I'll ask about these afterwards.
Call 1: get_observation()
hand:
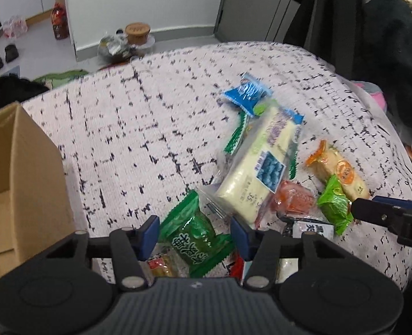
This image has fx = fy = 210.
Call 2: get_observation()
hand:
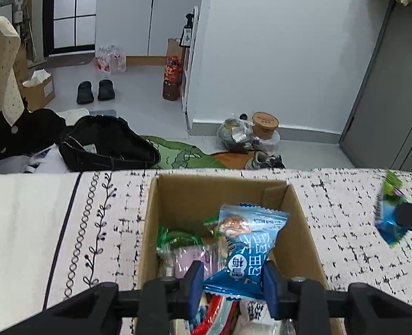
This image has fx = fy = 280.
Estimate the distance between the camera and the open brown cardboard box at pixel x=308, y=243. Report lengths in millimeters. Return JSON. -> {"value_mm": 248}
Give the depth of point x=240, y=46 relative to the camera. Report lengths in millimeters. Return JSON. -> {"value_mm": 1228}
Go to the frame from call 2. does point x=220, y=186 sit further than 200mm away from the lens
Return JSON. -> {"value": true}
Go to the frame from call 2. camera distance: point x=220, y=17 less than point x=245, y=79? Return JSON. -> {"value": true}
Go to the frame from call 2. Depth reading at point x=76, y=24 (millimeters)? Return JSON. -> {"value_mm": 2402}
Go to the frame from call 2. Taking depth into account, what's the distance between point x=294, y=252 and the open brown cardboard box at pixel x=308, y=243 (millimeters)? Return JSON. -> {"value_mm": 34}
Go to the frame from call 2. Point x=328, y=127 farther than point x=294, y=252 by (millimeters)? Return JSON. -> {"value_mm": 1268}
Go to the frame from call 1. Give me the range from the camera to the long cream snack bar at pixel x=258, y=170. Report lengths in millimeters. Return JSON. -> {"value_mm": 174}
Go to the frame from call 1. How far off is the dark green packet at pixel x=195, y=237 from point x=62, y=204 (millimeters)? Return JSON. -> {"value_mm": 116}
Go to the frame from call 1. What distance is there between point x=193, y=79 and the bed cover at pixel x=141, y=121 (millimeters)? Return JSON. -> {"value_mm": 101}
